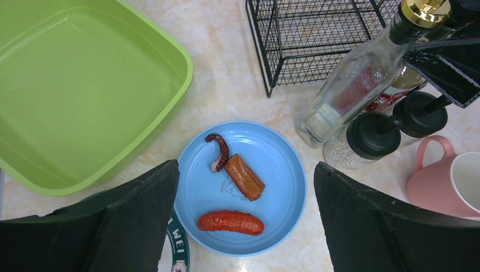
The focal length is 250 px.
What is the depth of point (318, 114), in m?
0.333
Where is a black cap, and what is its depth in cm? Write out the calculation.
Location: (372, 130)
Endpoints: (371, 159), (374, 112)
Size in the image = sqrt((374 - 371)^2 + (159 - 112)^2) = 47 px
Real size: about 6.3 cm
Distance from the camera = focal length * real size / size in the image = 250 * 6.3 / 47 = 33.5 cm
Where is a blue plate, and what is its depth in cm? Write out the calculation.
Location: (209, 192)
Endpoints: (234, 255), (248, 122)
Size in the image = sqrt((248 - 234)^2 + (255 - 122)^2) = 134 px
Real size: about 19.7 cm
Distance from the camera = focal length * real size / size in the image = 250 * 19.7 / 134 = 36.8 cm
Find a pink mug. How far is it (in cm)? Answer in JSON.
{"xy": [442, 188], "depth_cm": 31.8}
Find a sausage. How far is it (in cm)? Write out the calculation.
Location: (235, 221)
Endpoints: (198, 218), (264, 225)
Size in the image = sqrt((264 - 198)^2 + (225 - 218)^2) = 66 px
Real size: about 9.3 cm
Distance from the camera = focal length * real size / size in the image = 250 * 9.3 / 66 = 35.2 cm
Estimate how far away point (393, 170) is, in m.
0.411
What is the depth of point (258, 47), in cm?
48.2
